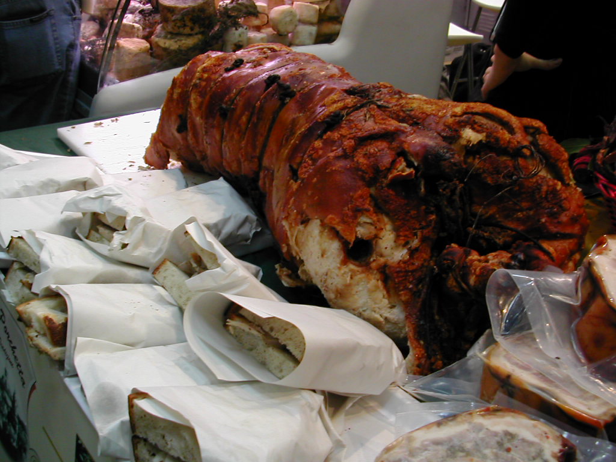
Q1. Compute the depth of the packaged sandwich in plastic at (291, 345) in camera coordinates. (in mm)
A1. Approx. 909 millimeters.

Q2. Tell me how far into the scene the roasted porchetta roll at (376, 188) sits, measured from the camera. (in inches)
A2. Approx. 40.2 inches.

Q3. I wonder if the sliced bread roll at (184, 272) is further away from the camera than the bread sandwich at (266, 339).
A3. Yes.

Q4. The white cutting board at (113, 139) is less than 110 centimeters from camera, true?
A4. No.

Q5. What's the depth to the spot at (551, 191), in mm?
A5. Approx. 1019 millimeters.

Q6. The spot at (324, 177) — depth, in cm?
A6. Approx. 104.1 centimeters.

